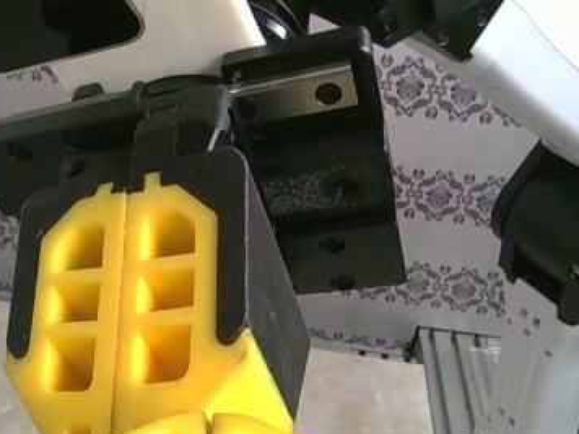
How far back from the lens is the spot at pixel column 293, row 166? Round it.
It's about 0.16 meters away.
How far off is the spot at pixel column 187, row 283 from whoever took this picture? Round it.
0.12 meters or so.
what depth is the spot at pixel column 59, row 73 at
Round it.
I'd estimate 0.16 meters.
